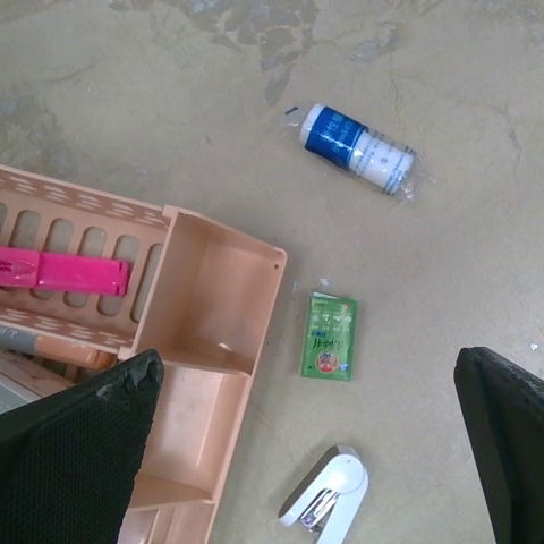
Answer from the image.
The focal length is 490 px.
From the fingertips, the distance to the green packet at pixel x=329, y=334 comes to 0.188m.
